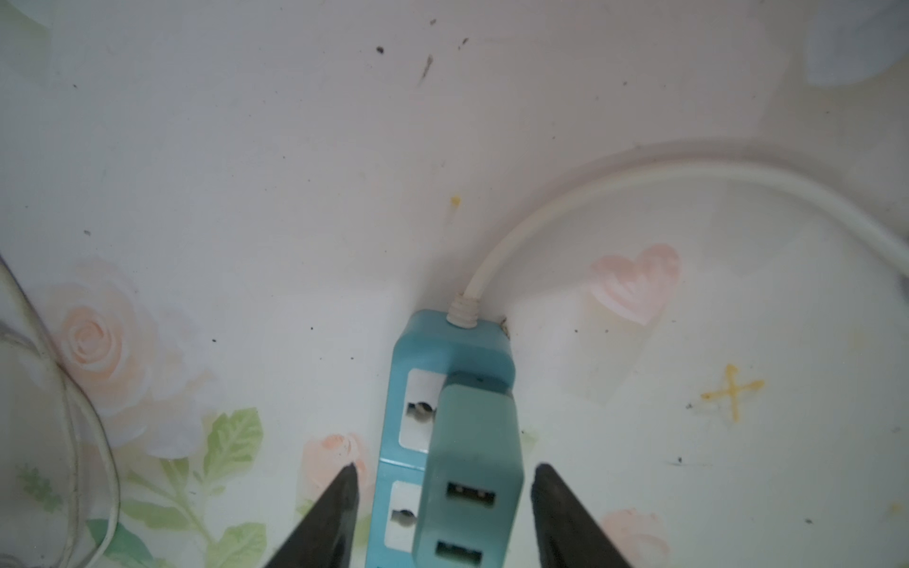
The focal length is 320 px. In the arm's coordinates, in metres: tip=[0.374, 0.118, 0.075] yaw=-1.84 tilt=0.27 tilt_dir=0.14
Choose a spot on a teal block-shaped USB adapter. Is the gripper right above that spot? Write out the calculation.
Teal block-shaped USB adapter: at (472, 472)
Going straight down, the gripper lands at: (448, 478)
Offset right in the picture: about 0.008 m
Offset up in the picture: about 0.010 m
Picture right, in the arm's axes = (cos(yaw), sin(yaw)) = (cos(-1.84), sin(-1.84)) = (-0.266, -0.964)
Picture up, in the arm's axes = (-sin(yaw), cos(yaw)) = (0.964, -0.266)
Move = offset right * picture right + offset up * picture up = 0.008 * (-0.266, -0.964) + 0.010 * (0.964, -0.266) = (0.008, -0.010) m
Goal = tip + move = (0.374, 0.118) + (0.008, -0.010) = (0.382, 0.108) m
Distance to move = sqrt(0.008^2 + (-0.010)^2) = 0.013 m
Lined up (within 0.02 m)? 0.013 < 0.02, so yes
